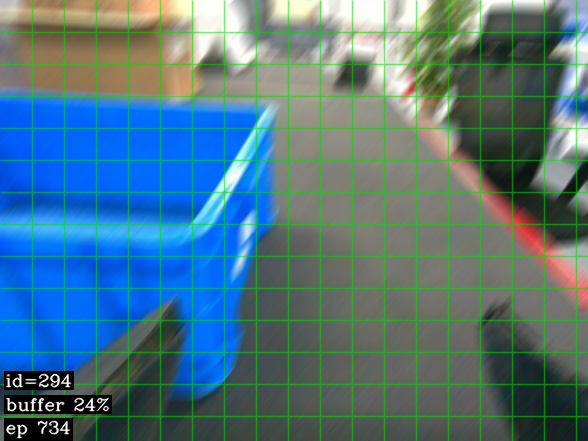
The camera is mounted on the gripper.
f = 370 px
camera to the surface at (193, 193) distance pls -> Around 56.0 cm.
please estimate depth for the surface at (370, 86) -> Around 163.5 cm.
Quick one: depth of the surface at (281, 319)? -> Around 39.2 cm.
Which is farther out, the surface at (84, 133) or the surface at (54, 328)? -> The surface at (84, 133).
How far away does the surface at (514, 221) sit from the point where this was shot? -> Around 59.6 cm.
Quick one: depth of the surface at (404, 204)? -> Around 65.0 cm.
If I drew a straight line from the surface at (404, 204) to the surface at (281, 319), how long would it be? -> Around 35.7 cm.
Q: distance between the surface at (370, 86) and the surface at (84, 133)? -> Around 136.7 cm.
